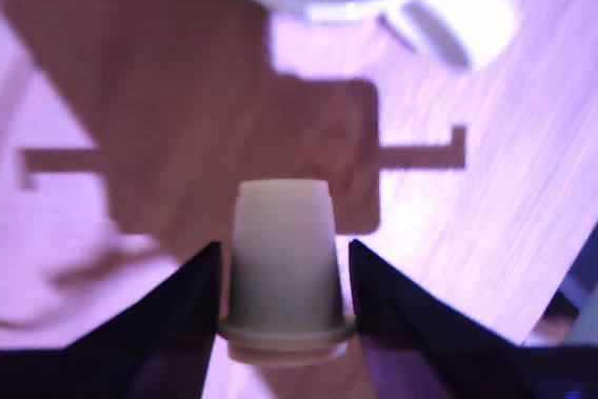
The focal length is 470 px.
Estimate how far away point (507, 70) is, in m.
0.188
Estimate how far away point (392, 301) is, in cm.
9.2
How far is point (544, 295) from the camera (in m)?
0.201
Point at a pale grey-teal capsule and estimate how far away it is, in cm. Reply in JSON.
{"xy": [282, 266], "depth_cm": 10.9}
